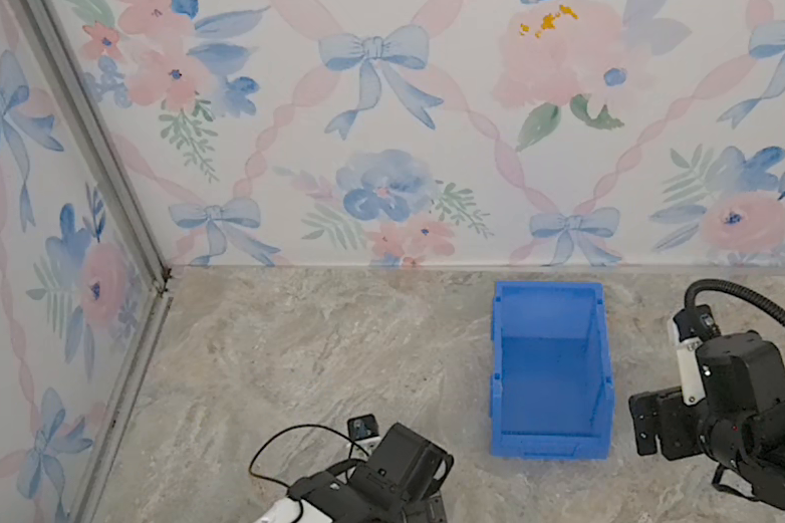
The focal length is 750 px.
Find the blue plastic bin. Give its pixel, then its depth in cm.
(537, 328), 111.2 cm
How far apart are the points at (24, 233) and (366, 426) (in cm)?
49.8
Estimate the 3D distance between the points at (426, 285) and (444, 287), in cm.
3.0
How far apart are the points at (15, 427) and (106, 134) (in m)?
0.421
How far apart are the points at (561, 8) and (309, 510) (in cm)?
68.7
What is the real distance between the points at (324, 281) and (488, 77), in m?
0.421
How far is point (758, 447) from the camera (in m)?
0.613
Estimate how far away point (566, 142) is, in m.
1.072
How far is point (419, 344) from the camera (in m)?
1.133
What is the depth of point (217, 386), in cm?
108.4
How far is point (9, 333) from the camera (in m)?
0.873
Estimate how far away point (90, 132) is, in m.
1.022
